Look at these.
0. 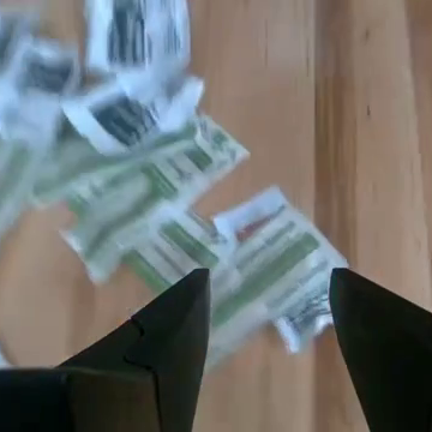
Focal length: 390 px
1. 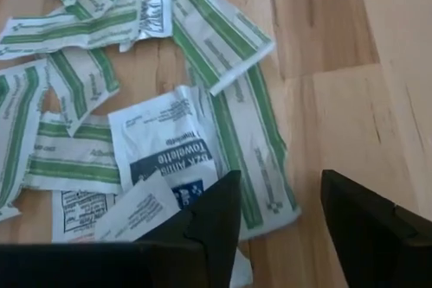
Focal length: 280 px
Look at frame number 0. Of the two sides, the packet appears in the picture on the left.
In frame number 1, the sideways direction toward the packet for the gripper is left.
